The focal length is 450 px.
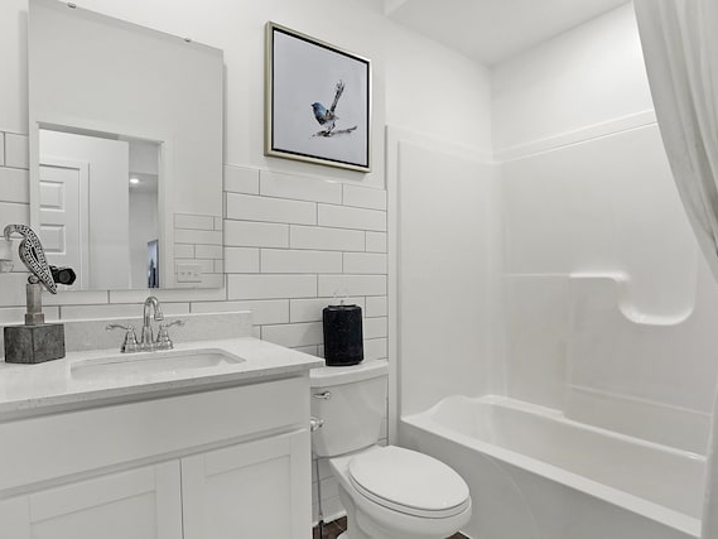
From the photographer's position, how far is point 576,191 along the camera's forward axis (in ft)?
7.57

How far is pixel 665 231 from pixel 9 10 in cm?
257

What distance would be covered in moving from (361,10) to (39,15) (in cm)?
136

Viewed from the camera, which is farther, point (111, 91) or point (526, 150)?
point (526, 150)

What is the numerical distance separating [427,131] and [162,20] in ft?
4.48

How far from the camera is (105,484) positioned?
0.96 metres

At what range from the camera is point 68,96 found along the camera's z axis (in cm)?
140

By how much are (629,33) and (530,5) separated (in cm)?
48

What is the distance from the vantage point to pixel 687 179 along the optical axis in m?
1.12

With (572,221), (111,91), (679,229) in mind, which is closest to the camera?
(111,91)

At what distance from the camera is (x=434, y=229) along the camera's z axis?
238cm

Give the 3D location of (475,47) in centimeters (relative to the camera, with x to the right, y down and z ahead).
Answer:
(65, -125, 252)

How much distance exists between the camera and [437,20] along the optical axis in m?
2.27

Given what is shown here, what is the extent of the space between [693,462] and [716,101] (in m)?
1.53

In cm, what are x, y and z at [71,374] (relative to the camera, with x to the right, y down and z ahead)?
(-77, 28, 118)

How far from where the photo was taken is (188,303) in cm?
163

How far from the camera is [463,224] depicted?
253 centimetres

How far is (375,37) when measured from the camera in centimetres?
220

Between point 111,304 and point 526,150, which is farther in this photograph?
point 526,150

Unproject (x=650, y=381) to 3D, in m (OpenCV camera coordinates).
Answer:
(1.30, 0.50, 2.01)

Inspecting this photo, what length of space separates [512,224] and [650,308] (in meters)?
0.83

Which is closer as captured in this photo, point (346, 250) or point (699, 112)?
point (699, 112)

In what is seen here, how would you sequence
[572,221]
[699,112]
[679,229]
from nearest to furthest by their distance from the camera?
[699,112]
[679,229]
[572,221]
